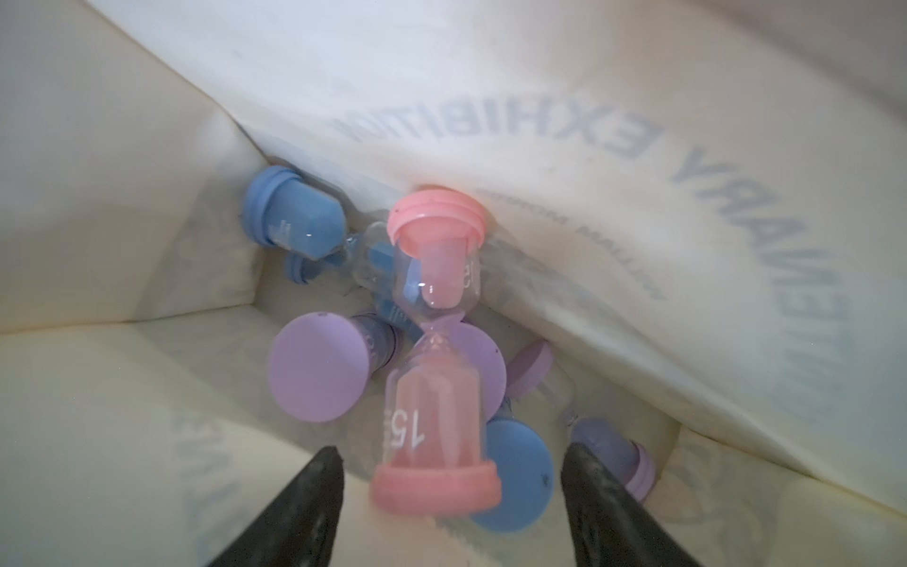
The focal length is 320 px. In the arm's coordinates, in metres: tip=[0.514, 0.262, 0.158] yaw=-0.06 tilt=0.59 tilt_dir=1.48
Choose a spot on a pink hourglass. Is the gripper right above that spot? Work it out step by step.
Pink hourglass: pixel (434, 373)
Going straight down, the gripper lands at: (453, 463)
Error right in the image ~ -0.006 m
Error up in the image ~ 0.024 m
Image right, in the arm's axes = (cos(yaw), sin(yaw)) = (cos(-0.06), sin(-0.06)) = (0.998, -0.060)
Image up, in the arm's axes = (-sin(yaw), cos(yaw)) = (0.060, 0.998)
Move = error right * image right + error up * image up = -0.006 * (0.998, -0.060) + 0.024 * (0.060, 0.998) = (-0.005, 0.024) m
Target = tip + move = (0.514, 0.262) + (-0.005, 0.024) = (0.509, 0.286) m
Length of the move = sqrt((-0.005)**2 + 0.024**2) = 0.025 m
Lined up (within 0.02 m)? 0.025 >= 0.02, so no
